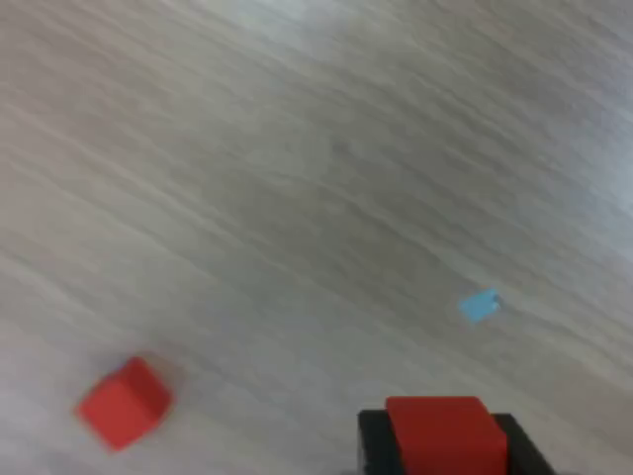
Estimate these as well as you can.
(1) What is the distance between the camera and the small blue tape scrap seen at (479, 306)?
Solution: 255mm
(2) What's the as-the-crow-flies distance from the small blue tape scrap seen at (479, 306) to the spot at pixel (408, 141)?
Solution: 76mm
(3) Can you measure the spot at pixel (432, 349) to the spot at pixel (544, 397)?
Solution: 52mm
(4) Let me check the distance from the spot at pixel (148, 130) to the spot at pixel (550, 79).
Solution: 157mm
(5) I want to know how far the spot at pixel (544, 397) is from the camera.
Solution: 263mm
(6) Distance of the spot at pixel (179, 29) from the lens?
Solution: 233mm
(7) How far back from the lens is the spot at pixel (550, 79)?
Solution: 232mm
